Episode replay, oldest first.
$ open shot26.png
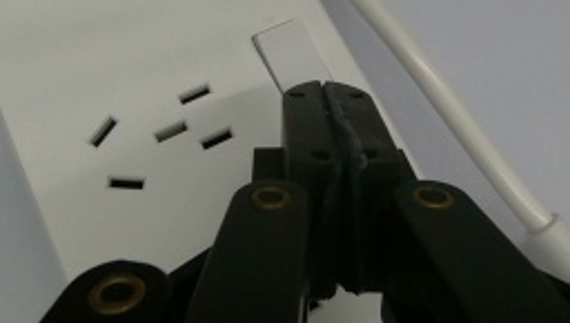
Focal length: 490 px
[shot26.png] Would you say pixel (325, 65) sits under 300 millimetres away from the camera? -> yep
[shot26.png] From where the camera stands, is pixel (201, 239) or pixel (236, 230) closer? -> pixel (236, 230)
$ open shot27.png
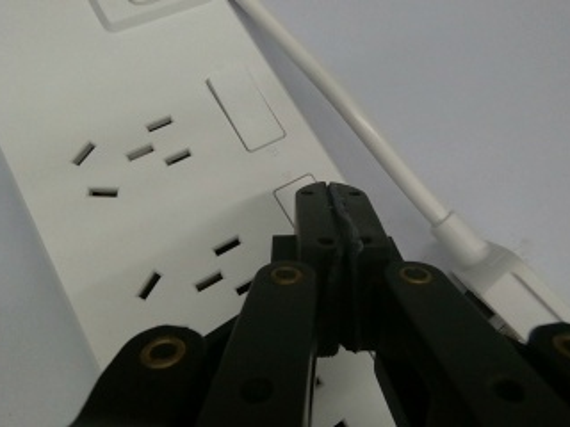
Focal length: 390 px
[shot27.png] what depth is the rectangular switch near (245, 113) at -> 125 millimetres
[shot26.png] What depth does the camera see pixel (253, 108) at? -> 120 millimetres
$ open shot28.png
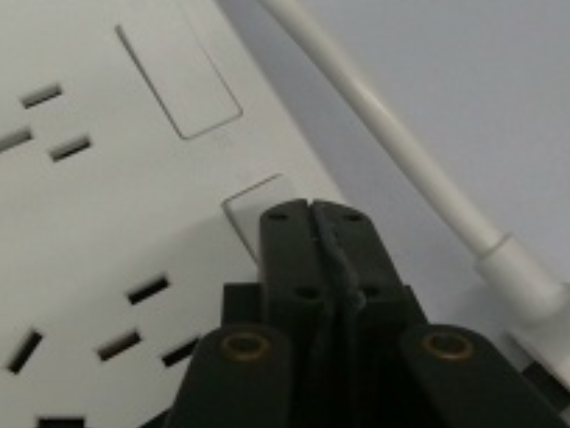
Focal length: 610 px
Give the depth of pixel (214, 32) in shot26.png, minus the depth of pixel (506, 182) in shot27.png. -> -34 millimetres
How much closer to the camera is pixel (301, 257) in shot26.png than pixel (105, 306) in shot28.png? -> 42 millimetres
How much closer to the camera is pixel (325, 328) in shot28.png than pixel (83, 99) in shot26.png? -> 36 millimetres
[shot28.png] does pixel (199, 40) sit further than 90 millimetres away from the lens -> yep
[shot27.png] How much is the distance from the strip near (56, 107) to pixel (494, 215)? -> 161 millimetres
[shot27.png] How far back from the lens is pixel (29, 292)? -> 124 millimetres
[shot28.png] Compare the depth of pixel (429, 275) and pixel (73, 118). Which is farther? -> pixel (429, 275)
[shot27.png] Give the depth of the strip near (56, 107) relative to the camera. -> 119 millimetres
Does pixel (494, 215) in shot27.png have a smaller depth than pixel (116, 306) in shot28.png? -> nope
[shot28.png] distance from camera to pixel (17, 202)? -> 110 millimetres
